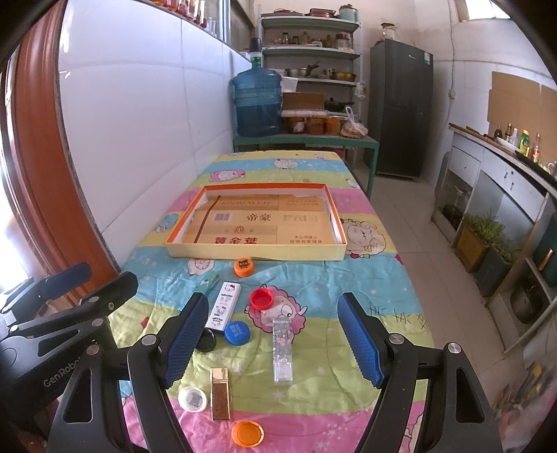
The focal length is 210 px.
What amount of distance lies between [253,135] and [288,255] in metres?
0.96

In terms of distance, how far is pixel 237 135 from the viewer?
1.12 meters

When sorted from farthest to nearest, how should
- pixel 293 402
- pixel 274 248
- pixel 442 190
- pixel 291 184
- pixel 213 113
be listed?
1. pixel 442 190
2. pixel 213 113
3. pixel 291 184
4. pixel 274 248
5. pixel 293 402

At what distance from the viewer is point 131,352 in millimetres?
59

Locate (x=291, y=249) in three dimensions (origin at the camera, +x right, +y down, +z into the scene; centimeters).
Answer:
(2.6, 1.6, 32.5)

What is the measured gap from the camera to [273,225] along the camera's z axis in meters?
0.41

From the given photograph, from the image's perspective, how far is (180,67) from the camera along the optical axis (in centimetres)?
44.4

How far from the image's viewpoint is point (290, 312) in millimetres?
266

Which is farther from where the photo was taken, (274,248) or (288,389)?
(274,248)

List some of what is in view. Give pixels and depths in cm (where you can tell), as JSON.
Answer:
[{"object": "white disc", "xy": [192, 398], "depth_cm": 17.3}, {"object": "cardboard tray", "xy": [256, 256], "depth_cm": 33.8}, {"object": "red cap", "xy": [262, 299], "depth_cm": 28.5}, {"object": "clear case", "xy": [283, 348]}, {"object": "quilted tablecloth", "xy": [348, 279], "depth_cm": 30.6}, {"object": "gold box", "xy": [220, 394], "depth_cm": 16.9}]

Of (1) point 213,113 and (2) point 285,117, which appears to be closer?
(1) point 213,113

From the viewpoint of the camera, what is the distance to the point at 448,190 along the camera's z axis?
113.4 cm

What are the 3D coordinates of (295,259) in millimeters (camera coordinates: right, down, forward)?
(32, 33, 337)

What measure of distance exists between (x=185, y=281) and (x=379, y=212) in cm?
147.2

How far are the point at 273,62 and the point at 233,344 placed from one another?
253.9 cm

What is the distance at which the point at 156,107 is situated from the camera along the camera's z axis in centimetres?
39.7

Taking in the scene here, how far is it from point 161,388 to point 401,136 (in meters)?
2.34

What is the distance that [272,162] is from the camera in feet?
2.39
